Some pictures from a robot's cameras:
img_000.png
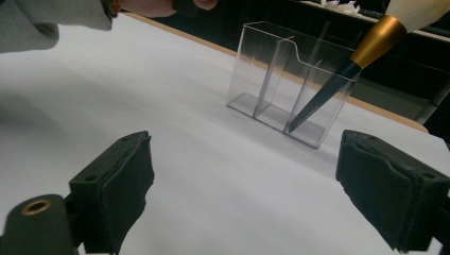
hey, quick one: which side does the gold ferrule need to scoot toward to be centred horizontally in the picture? left
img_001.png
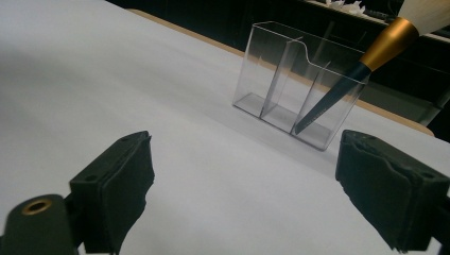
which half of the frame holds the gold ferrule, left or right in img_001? right
